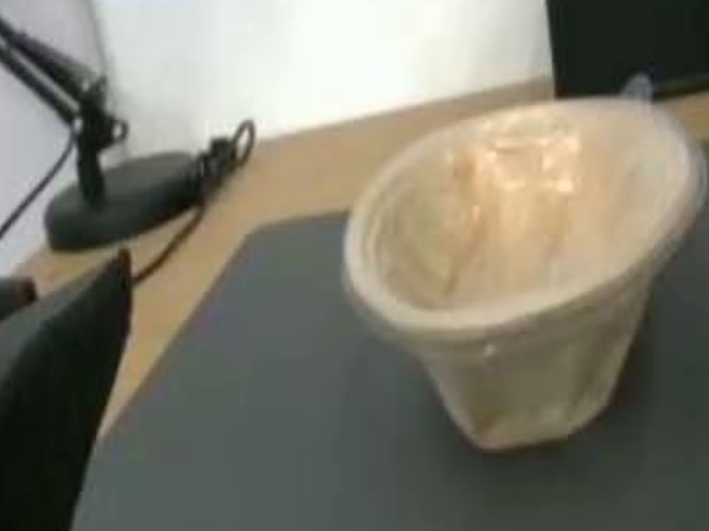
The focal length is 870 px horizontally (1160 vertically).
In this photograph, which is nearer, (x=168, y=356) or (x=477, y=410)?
(x=477, y=410)

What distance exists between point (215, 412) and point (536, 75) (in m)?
0.51

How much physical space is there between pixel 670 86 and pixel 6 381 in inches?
26.28

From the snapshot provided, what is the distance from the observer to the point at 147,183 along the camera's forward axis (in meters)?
0.78

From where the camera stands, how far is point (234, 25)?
924 mm

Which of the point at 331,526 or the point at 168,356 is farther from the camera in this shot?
the point at 168,356

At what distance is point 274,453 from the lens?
1.379ft

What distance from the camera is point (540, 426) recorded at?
34.7 centimetres

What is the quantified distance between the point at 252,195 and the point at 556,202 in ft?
1.26

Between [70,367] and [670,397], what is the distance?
31.1 cm

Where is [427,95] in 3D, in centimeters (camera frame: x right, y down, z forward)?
(7.7, -12.9, 89.3)

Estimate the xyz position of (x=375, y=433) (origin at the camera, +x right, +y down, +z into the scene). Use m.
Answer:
(0.011, 0.060, 0.408)

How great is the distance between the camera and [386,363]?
457 millimetres

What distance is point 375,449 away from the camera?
39.7 centimetres

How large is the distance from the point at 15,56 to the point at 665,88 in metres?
0.55

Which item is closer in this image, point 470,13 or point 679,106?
point 679,106

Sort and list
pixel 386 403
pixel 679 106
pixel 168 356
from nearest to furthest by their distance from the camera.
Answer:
1. pixel 386 403
2. pixel 168 356
3. pixel 679 106

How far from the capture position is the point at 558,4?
2.252ft

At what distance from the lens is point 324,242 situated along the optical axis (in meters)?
0.62

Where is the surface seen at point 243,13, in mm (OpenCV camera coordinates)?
(-113, -195, 918)

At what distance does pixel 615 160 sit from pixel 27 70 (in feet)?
1.83

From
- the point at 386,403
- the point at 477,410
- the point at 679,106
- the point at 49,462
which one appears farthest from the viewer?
the point at 679,106

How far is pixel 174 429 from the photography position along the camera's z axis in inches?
18.14
